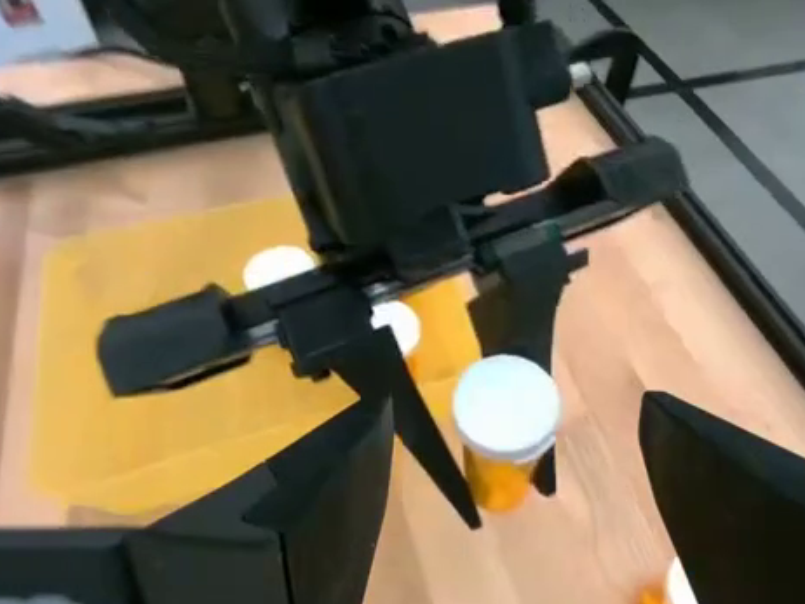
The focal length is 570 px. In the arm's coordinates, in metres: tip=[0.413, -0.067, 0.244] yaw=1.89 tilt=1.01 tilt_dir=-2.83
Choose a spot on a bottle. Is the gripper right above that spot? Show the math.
Bottle: pixel (506, 406)
Going straight down, the gripper lands at: (506, 457)
Gap right in the image ≈ 0.001 m
Gap up in the image ≈ 0.013 m
Image right, in the arm's axes = (cos(yaw), sin(yaw)) = (cos(1.89), sin(1.89)) = (-0.314, 0.949)
Image up, in the arm's axes = (-sin(yaw), cos(yaw)) = (-0.949, -0.314)
Move = gap right × image right + gap up × image up = 0.001 × (-0.314, 0.949) + 0.013 × (-0.949, -0.314) = (-0.013, -0.003) m
Target = tip + move = (0.413, -0.067) + (-0.013, -0.003) = (0.400, -0.070) m
Distance to move = √((-0.013)² + (-0.003)²) = 0.013 m
Lined up (within 0.02 m)? 0.013 < 0.02, so yes
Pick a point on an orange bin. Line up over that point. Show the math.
Orange bin: pixel (131, 453)
Going straight down, the gripper lands at: (506, 457)
Gap right in the image ≈ -0.217 m
Gap up in the image ≈ 0.094 m
Image right, in the arm's axes = (cos(yaw), sin(yaw)) = (cos(1.89), sin(1.89)) = (-0.314, 0.949)
Image up, in the arm's axes = (-sin(yaw), cos(yaw)) = (-0.949, -0.314)
Move = gap right × image right + gap up × image up = -0.217 × (-0.314, 0.949) + 0.094 × (-0.949, -0.314) = (-0.021, -0.235) m
Target = tip + move = (0.413, -0.067) + (-0.021, -0.235) = (0.392, -0.302) m
Distance to move = √((-0.021)² + (-0.235)²) = 0.236 m
Lined up to begin with (within 0.02 m)? 0.236 ≥ 0.02, so no
